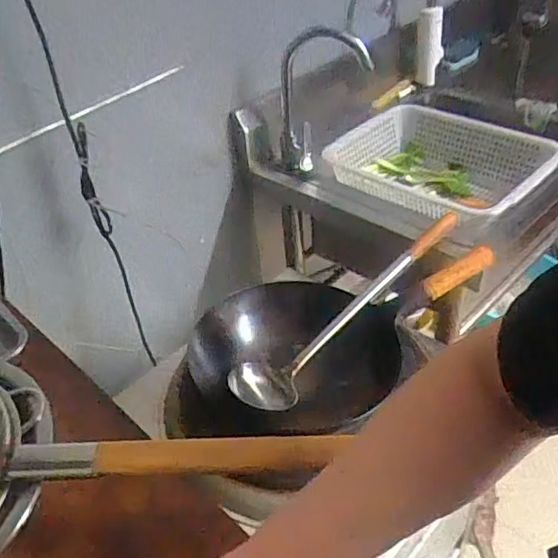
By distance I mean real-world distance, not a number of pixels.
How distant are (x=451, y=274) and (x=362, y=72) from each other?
0.60 meters

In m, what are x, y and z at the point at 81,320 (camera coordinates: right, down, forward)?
(-0.400, 0.083, 1.141)

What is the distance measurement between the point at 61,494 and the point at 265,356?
14.46 inches

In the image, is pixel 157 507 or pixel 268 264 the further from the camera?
pixel 268 264

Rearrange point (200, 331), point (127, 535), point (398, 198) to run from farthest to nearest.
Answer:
point (398, 198) → point (200, 331) → point (127, 535)

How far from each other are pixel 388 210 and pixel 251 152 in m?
0.31

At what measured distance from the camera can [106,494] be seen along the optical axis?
2.005 feet

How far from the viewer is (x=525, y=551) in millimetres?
1254

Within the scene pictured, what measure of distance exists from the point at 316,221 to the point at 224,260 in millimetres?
216

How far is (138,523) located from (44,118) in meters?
0.62

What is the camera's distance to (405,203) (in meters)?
1.10

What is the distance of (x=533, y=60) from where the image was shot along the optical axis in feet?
5.17

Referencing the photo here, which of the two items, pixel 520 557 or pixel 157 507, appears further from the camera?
pixel 520 557

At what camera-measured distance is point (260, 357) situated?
881mm

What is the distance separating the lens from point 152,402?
919 mm

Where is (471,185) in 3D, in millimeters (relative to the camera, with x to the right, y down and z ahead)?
(411, -201, 1232)

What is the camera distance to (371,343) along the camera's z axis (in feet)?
2.97

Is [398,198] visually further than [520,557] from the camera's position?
No

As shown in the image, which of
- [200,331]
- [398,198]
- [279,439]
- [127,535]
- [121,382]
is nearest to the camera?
[279,439]

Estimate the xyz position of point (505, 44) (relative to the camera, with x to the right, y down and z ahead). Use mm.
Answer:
(605, -628, 1546)

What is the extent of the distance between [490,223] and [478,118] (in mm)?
359

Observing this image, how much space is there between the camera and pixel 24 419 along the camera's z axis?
0.59 metres

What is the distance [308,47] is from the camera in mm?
1104
